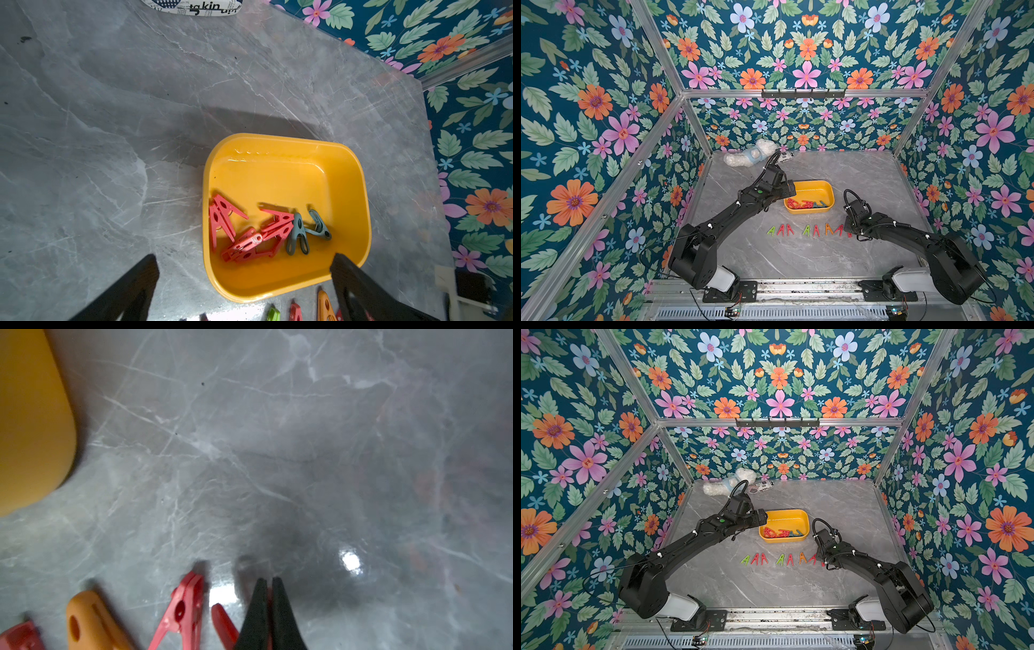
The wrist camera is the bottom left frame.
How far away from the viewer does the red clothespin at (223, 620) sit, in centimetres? 10.1 centimetres
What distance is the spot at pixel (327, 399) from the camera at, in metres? 0.098 metres
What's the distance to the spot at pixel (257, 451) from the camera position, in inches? 4.0 inches
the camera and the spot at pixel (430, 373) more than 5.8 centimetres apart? yes
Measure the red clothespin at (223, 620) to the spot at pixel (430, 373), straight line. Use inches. 6.6 inches
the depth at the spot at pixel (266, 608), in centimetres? 7.2 centimetres
